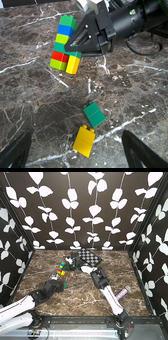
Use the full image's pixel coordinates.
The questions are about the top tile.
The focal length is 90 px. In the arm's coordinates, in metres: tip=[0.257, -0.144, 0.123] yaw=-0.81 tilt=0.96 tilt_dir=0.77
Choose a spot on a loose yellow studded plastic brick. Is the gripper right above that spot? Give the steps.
Loose yellow studded plastic brick: pixel (84, 141)
Spot straight below the gripper: (75, 135)
Gap right in the picture ≈ 0.016 m
Gap up in the picture ≈ -0.011 m
Picture right, in the arm's axes = (cos(yaw), sin(yaw)) = (cos(-0.81), sin(-0.81)) = (0.689, -0.724)
Picture up, in the arm's axes = (-sin(yaw), cos(yaw)) = (0.724, 0.689)
Move = gap right * picture right + gap up * picture up = 0.016 * (0.689, -0.724) + (-0.011) * (0.724, 0.689) = (0.003, -0.019) m
Target = tip + move = (0.257, -0.144) + (0.003, -0.019) = (0.260, -0.163) m
Distance to move = sqrt(0.003^2 + (-0.019)^2) = 0.019 m
Lined up (within 0.02 m)? 0.019 < 0.02, so yes
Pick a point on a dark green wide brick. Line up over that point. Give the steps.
Dark green wide brick: pixel (59, 47)
Spot straight below the gripper: (75, 135)
Gap right in the picture ≈ -0.038 m
Gap up in the picture ≈ 0.175 m
Picture right, in the arm's axes = (cos(yaw), sin(yaw)) = (cos(-0.81), sin(-0.81)) = (0.689, -0.724)
Picture up, in the arm's axes = (-sin(yaw), cos(yaw)) = (0.724, 0.689)
Move = gap right * picture right + gap up * picture up = -0.038 * (0.689, -0.724) + 0.175 * (0.724, 0.689) = (0.101, 0.148) m
Target = tip + move = (0.257, -0.144) + (0.101, 0.148) = (0.358, 0.004) m
Distance to move = sqrt(0.101^2 + 0.148^2) = 0.179 m
Lined up before the move (within 0.02 m)? 0.179 >= 0.02, so no
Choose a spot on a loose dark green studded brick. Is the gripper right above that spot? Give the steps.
Loose dark green studded brick: pixel (94, 114)
Spot straight below the gripper: (75, 135)
Gap right in the picture ≈ 0.039 m
Gap up in the picture ≈ 0.035 m
Picture right, in the arm's axes = (cos(yaw), sin(yaw)) = (cos(-0.81), sin(-0.81)) = (0.689, -0.724)
Picture up, in the arm's axes = (-sin(yaw), cos(yaw)) = (0.724, 0.689)
Move = gap right * picture right + gap up * picture up = 0.039 * (0.689, -0.724) + 0.035 * (0.724, 0.689) = (0.052, -0.004) m
Target = tip + move = (0.257, -0.144) + (0.052, -0.004) = (0.309, -0.148) m
Distance to move = sqrt(0.052^2 + (-0.004)^2) = 0.052 m
Lined up (within 0.02 m)? 0.052 >= 0.02, so no
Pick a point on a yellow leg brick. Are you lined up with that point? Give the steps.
Yellow leg brick: pixel (72, 64)
Spot straight below the gripper: (75, 135)
Gap right in the picture ≈ -0.006 m
Gap up in the picture ≈ 0.141 m
Picture right, in the arm's axes = (cos(yaw), sin(yaw)) = (cos(-0.81), sin(-0.81)) = (0.689, -0.724)
Picture up, in the arm's axes = (-sin(yaw), cos(yaw)) = (0.724, 0.689)
Move = gap right * picture right + gap up * picture up = -0.006 * (0.689, -0.724) + 0.141 * (0.724, 0.689) = (0.098, 0.101) m
Target = tip + move = (0.257, -0.144) + (0.098, 0.101) = (0.355, -0.043) m
Distance to move = sqrt(0.098^2 + 0.101^2) = 0.141 m
Lined up (within 0.02 m)? 0.141 >= 0.02, so no
